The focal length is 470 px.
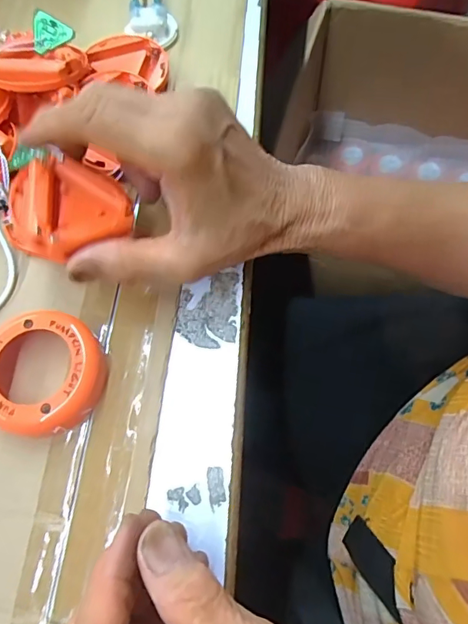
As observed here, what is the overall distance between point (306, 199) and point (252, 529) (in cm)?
26.2

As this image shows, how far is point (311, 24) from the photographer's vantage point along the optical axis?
2.230ft

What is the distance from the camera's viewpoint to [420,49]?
0.707m

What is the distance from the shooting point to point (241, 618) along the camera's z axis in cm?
16.6

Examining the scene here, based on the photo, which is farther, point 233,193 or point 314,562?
point 314,562

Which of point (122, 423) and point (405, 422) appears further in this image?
point (405, 422)

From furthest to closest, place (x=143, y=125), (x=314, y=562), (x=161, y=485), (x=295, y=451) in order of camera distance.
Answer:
(x=295, y=451), (x=314, y=562), (x=161, y=485), (x=143, y=125)

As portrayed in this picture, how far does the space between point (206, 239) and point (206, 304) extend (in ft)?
0.170

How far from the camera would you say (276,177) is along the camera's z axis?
0.260 meters

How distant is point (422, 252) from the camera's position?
29.5 centimetres

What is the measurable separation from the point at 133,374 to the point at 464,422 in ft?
0.626

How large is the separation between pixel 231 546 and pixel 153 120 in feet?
0.680

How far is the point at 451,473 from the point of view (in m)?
0.262

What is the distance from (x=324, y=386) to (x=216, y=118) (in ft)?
0.822

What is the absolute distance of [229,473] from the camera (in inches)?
9.57

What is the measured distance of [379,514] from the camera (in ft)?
1.054

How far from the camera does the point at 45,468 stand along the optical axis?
0.820ft

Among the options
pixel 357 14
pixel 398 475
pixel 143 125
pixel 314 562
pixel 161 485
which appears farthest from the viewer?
pixel 357 14

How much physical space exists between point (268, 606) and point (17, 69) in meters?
0.396

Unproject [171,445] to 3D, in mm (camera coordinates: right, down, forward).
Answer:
(-34, 72, 251)

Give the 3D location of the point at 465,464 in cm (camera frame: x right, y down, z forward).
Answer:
(12.6, 8.3, 25.7)

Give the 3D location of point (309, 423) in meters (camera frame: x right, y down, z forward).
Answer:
(0.066, 0.096, 0.407)

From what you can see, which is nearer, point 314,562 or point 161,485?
point 161,485
